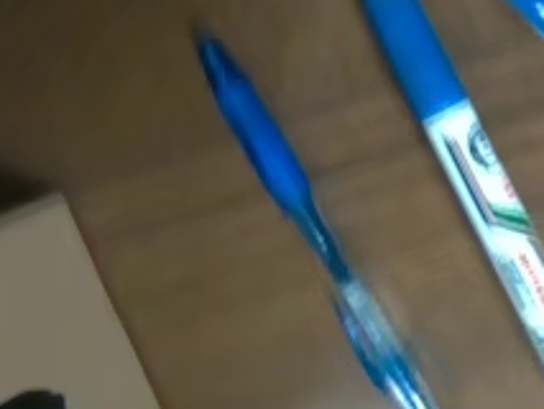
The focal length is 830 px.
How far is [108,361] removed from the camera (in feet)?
0.952

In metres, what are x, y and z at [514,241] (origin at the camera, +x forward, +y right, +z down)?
(0.221, 0.066, 0.011)

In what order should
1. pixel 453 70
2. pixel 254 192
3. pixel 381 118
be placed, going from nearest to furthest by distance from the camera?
pixel 453 70 → pixel 381 118 → pixel 254 192

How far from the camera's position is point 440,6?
0.225 metres

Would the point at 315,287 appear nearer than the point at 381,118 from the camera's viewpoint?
No

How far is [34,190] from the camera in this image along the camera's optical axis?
0.299 meters

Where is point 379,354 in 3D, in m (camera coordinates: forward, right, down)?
(0.257, 0.034, 0.045)

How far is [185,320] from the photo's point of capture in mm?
291

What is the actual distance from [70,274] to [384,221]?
10.3 centimetres

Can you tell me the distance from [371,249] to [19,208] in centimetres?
10.9

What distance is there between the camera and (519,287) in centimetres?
22.5

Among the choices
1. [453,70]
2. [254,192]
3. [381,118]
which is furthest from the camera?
[254,192]

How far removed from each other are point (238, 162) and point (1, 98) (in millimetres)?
84

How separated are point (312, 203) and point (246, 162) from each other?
2.6 cm

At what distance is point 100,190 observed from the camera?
288 millimetres

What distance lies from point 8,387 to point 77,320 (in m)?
0.034

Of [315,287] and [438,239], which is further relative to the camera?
[315,287]

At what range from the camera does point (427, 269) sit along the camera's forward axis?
0.820 ft

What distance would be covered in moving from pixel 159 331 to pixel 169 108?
7.6 centimetres

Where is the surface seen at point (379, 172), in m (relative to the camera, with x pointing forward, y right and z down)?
(0.247, 0.032, -0.009)

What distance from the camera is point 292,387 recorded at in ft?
0.925

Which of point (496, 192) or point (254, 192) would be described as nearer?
point (496, 192)

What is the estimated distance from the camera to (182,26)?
259 millimetres
